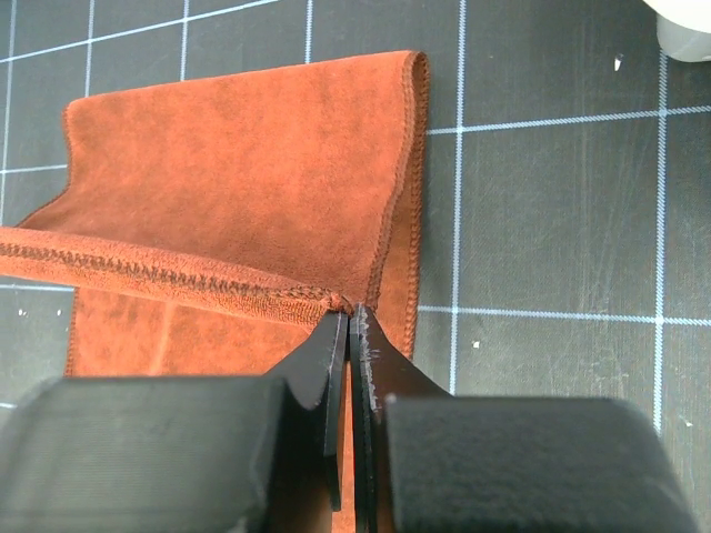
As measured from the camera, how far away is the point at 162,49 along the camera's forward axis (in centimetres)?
34.6

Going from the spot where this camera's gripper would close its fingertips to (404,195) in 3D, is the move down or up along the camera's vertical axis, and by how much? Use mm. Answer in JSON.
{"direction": "up", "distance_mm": 61}

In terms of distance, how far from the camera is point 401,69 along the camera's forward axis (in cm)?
25.8

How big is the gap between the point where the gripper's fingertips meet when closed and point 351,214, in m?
0.12

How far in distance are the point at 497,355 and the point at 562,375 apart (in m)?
0.04

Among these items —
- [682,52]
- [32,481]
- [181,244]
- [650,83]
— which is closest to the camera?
[32,481]

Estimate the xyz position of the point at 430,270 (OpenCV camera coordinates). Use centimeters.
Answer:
(4.4, 0.3, 26.4)

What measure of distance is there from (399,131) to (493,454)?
249mm

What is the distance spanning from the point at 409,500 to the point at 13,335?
1.590 ft

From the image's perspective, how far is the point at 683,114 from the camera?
22.2 cm

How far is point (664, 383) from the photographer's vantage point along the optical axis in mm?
220

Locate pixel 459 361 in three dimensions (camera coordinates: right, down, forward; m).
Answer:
(0.060, 0.056, 0.256)

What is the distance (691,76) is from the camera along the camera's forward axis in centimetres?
22.1

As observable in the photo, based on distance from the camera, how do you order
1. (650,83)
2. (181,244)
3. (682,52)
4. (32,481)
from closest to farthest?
(32,481)
(682,52)
(650,83)
(181,244)

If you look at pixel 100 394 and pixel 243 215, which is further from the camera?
pixel 243 215

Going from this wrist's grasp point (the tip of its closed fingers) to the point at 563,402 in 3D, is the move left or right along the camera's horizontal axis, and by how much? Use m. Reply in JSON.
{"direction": "right", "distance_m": 0.019}

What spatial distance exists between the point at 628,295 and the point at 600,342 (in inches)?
1.12

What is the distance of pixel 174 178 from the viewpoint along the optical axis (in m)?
0.32

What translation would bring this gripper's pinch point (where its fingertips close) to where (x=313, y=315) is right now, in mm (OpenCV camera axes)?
(-12, -1, 1)

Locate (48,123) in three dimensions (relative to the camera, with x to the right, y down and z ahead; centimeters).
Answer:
(-27.9, -12.9, 38.9)

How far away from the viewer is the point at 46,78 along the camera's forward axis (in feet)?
1.29

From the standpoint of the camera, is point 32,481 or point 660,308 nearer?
point 32,481

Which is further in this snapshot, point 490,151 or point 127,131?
point 127,131

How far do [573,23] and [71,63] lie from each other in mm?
403

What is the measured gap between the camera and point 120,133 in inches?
13.36

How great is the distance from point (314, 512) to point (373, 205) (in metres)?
0.21

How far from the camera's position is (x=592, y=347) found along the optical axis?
0.23 metres
